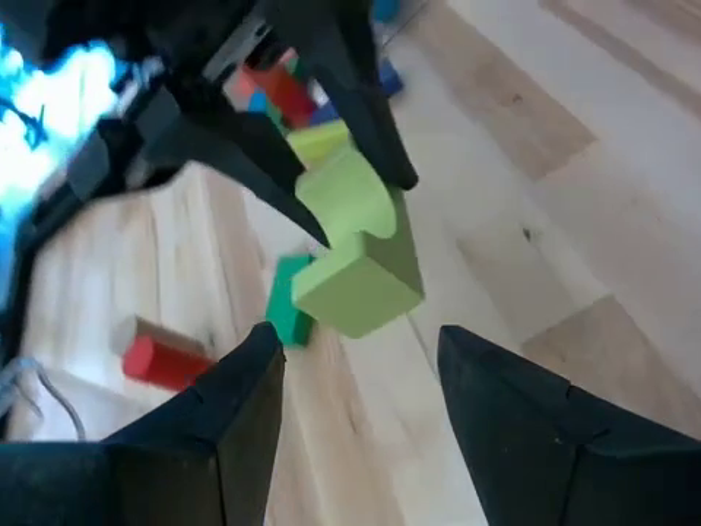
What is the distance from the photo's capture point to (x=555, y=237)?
0.794 ft

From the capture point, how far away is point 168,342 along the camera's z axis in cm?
32.1

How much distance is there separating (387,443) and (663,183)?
0.180 m

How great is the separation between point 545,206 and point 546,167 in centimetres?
2.4

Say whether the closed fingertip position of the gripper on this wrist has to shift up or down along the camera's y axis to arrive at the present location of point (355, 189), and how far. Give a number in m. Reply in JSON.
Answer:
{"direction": "up", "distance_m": 0.046}

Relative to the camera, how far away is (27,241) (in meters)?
0.621

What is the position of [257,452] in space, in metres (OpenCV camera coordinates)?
(-0.015, 0.031, 0.077)

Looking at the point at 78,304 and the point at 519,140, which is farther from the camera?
the point at 78,304

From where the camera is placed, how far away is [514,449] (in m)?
0.075

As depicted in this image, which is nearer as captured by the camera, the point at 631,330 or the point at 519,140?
the point at 631,330

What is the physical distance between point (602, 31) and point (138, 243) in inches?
16.99

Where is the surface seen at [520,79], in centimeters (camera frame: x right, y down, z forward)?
(10.3, -11.2, 29.6)

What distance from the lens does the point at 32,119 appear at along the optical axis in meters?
3.608

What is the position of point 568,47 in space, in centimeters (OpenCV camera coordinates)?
(12.7, -12.6, 28.6)

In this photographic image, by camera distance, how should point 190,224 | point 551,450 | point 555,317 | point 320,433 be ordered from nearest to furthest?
1. point 551,450
2. point 555,317
3. point 320,433
4. point 190,224

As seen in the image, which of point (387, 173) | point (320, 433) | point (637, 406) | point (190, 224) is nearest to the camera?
point (387, 173)

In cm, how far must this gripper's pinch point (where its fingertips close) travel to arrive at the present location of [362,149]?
8.1

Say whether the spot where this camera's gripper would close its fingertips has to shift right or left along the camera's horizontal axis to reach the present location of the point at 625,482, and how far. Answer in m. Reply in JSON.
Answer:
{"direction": "right", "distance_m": 0.027}

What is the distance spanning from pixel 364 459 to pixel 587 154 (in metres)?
0.196

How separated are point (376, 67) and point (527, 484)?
0.144 meters

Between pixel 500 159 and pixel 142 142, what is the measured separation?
194 millimetres

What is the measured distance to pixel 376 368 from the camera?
26.7 cm

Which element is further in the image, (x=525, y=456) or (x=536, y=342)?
(x=536, y=342)

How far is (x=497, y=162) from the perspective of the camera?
0.280 metres

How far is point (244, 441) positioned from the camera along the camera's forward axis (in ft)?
0.228

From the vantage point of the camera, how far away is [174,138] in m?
0.169

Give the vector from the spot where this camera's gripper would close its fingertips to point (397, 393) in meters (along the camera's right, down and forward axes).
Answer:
(0.022, 0.049, 0.143)
